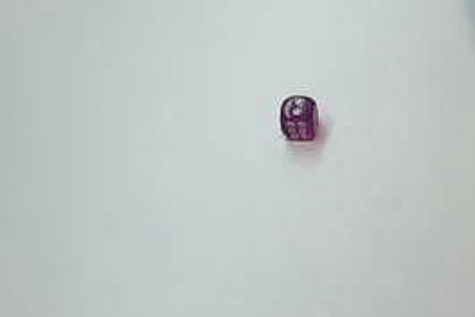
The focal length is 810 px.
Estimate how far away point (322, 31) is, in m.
0.33
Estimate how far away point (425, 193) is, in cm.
26.6
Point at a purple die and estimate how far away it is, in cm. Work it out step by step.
Location: (297, 117)
Edges: (299, 96), (299, 143)
Size in the image = 143 - 96 = 47 px
Actual size ~ 1.6 cm
Depth = focal length * actual size / size in the image = 810 * 1.6 / 47 = 27.6 cm
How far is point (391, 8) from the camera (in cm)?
33.2
